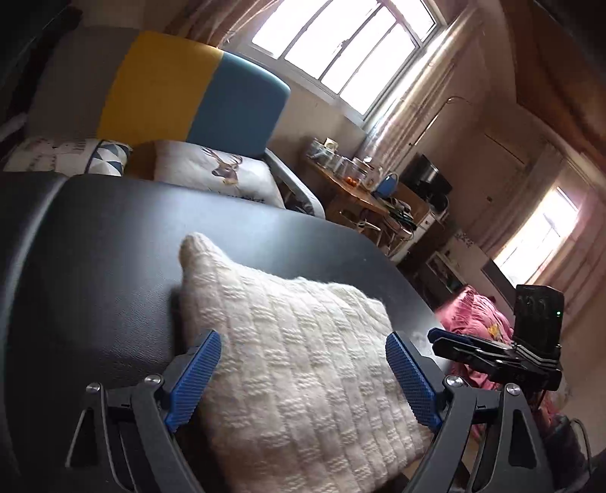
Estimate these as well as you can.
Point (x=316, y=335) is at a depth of nineteen centimetres.
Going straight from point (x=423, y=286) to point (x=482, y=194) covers one hundred forty-two centimetres.
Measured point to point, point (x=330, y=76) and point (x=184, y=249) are one hundred fifty-four centimetres apart.
